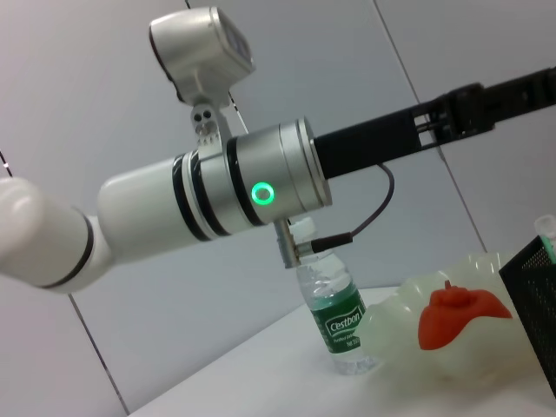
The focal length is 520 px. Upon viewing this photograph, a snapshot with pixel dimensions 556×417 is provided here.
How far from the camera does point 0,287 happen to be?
79.1 cm

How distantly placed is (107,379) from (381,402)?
20.51 inches

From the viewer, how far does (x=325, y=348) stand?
2.311ft

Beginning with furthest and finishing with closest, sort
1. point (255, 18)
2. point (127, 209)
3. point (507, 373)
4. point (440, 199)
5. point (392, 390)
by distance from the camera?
point (255, 18)
point (440, 199)
point (392, 390)
point (507, 373)
point (127, 209)

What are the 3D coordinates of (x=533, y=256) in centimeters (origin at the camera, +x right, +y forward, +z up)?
(17.9, 38.0, -3.3)

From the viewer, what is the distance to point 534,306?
345mm

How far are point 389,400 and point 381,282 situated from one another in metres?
0.393

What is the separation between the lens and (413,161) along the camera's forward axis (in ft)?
2.342

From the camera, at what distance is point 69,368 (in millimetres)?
824

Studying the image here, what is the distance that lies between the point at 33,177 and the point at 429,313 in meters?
0.644

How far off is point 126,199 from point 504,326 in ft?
0.978

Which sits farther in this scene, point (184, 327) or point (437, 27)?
point (184, 327)

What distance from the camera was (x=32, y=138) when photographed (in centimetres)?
83.9

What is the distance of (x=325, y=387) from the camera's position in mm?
586

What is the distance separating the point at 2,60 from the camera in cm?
83.5

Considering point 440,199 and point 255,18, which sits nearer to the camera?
point 440,199

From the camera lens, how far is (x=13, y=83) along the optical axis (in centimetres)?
83.8

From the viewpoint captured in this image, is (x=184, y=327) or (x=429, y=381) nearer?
(x=429, y=381)

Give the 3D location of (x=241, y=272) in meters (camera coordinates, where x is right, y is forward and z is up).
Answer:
(-0.078, 0.959, -0.114)

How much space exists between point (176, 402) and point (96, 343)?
17.4cm

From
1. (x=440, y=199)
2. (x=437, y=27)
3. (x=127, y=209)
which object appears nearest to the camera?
(x=127, y=209)

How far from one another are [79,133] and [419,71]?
55.0cm

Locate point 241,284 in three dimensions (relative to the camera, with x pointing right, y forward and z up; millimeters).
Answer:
(-78, 956, -136)
